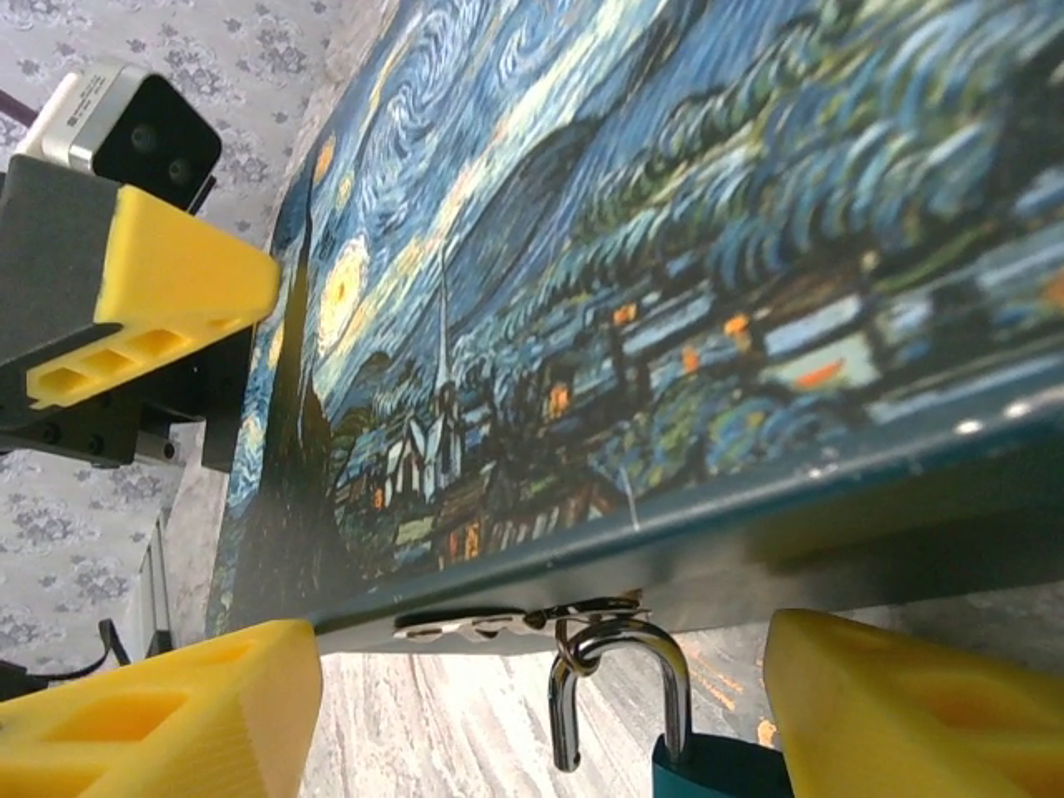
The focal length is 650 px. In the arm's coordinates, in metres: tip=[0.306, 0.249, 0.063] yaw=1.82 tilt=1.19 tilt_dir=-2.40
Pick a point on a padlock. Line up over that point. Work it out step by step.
Padlock: at (695, 765)
Spot straight below the gripper: (542, 645)
Gap right in the picture ≈ 0.006 m
Gap up in the picture ≈ -0.016 m
Picture right, in the arm's axes = (cos(yaw), sin(yaw)) = (cos(1.82), sin(1.82)) = (-0.247, 0.969)
Picture up, in the arm's axes = (-sin(yaw), cos(yaw)) = (-0.969, -0.247)
Move = gap right × picture right + gap up × picture up = 0.006 × (-0.247, 0.969) + (-0.016) × (-0.969, -0.247) = (0.014, 0.010) m
New position = tip + move = (0.306, 0.249) + (0.014, 0.010) = (0.320, 0.259) m
Length of the move = √(0.014² + 0.010²) = 0.017 m
Lined up before moving (within 0.02 m)? 0.017 < 0.02, so yes
